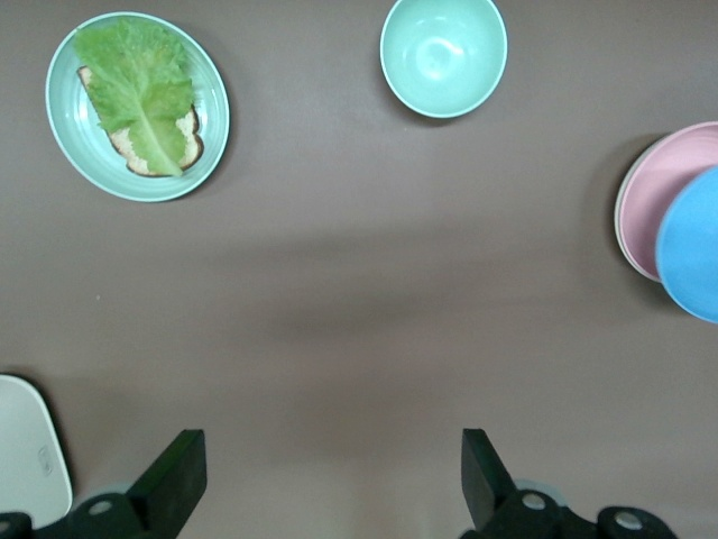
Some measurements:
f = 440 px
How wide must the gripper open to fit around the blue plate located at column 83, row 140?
199 millimeters
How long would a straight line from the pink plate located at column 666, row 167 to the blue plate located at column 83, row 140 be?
700 millimeters
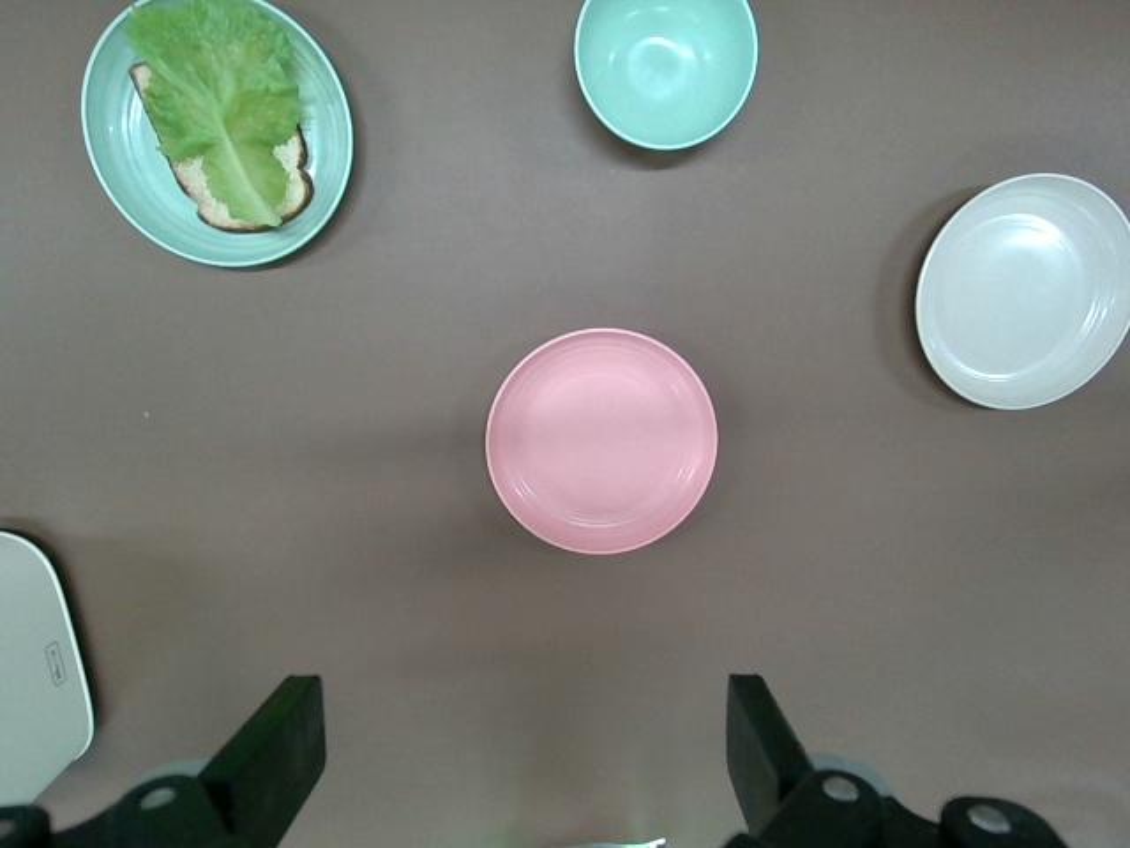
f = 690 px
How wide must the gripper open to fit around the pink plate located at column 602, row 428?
196 millimeters
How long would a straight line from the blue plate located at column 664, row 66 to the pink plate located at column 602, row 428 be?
295 millimeters
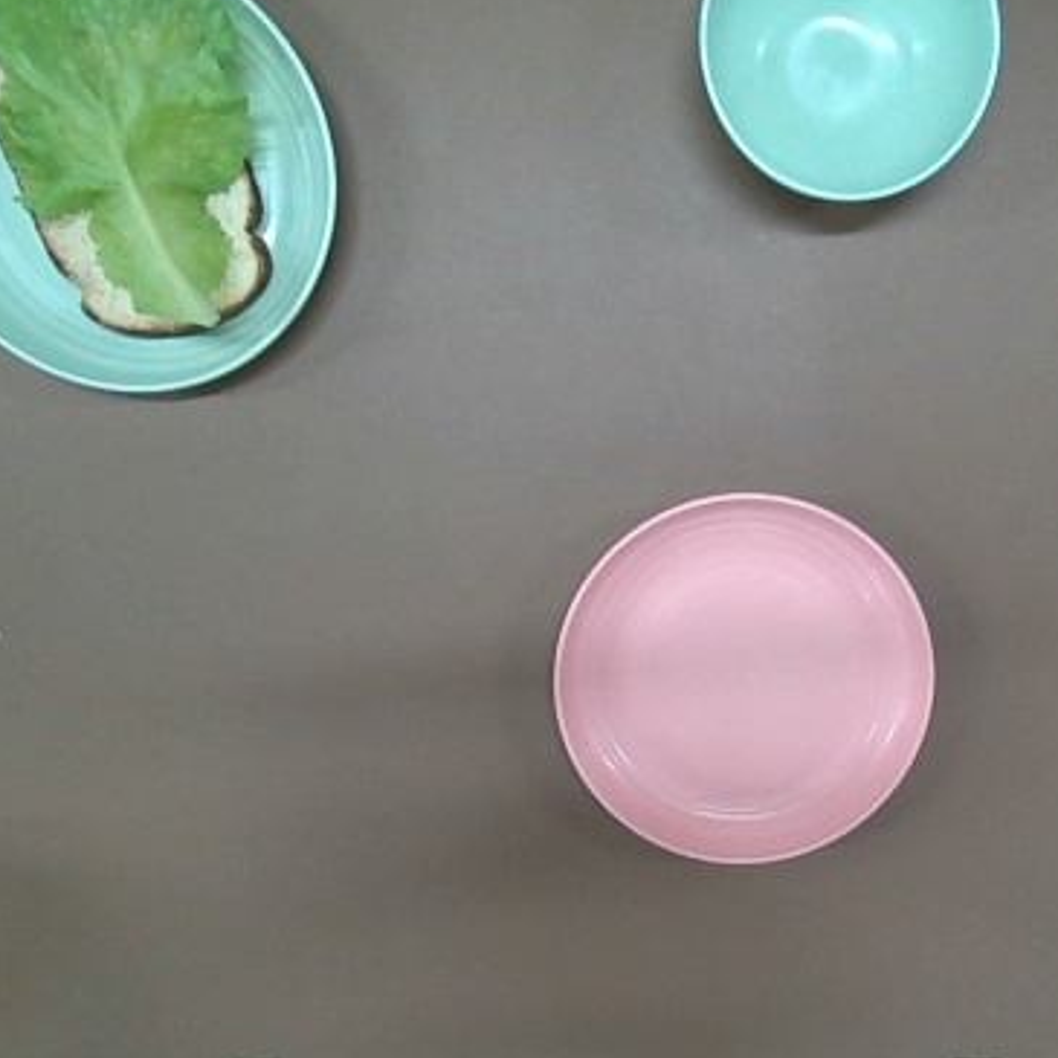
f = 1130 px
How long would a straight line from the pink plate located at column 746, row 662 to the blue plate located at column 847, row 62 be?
299 millimeters
